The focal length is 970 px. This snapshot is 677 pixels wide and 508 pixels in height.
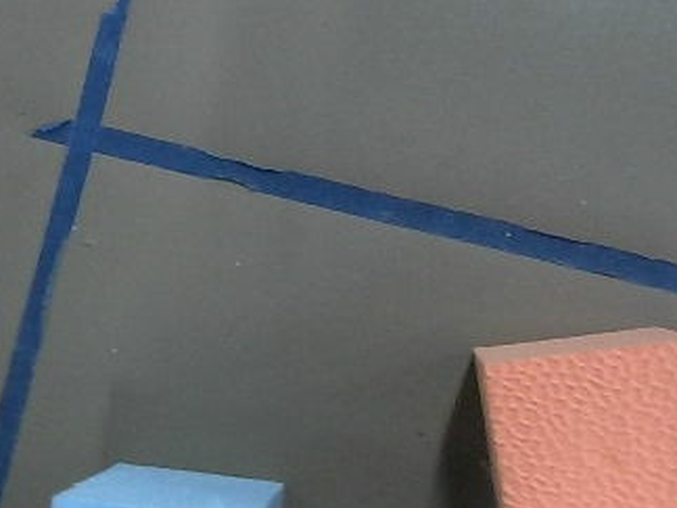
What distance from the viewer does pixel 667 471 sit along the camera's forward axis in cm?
26.2

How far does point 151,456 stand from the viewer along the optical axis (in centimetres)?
33.9

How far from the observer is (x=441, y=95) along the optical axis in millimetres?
330

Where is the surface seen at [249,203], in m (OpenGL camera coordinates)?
(-0.031, 0.018, -0.338)

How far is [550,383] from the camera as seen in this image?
26.5cm

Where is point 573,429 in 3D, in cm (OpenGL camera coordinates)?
(6.4, -4.8, -26.5)

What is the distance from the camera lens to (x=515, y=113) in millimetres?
327

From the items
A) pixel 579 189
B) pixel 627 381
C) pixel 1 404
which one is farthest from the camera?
pixel 1 404

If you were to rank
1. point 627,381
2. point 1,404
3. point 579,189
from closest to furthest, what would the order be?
point 627,381 → point 579,189 → point 1,404

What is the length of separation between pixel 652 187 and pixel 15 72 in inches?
8.99

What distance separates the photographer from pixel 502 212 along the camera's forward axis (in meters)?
0.327

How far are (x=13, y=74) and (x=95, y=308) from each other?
0.091 metres

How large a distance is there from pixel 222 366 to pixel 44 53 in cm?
13.1

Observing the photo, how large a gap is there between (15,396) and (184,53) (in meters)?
0.136

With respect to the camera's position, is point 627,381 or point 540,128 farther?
point 540,128

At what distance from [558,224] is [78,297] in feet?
0.556

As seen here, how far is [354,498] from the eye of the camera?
331mm

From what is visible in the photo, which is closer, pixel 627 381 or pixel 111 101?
pixel 627 381

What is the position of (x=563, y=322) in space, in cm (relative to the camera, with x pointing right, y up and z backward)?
(7.5, -2.3, -32.4)

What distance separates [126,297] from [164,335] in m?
0.019

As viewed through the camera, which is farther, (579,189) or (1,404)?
(1,404)

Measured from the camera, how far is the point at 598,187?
32.3cm

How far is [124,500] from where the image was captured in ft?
0.934
